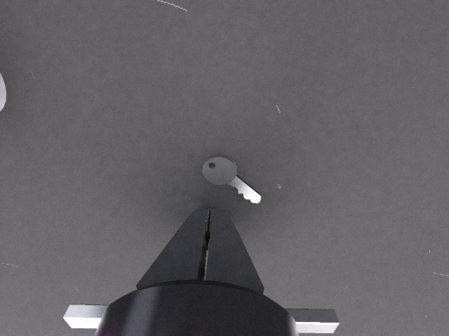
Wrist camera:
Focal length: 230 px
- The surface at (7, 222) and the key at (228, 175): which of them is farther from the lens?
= surface at (7, 222)
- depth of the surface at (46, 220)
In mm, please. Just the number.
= 165
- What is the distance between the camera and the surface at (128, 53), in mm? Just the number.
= 96
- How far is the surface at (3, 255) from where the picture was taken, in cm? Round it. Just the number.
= 20
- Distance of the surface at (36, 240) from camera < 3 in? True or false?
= false
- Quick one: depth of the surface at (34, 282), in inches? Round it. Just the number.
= 9
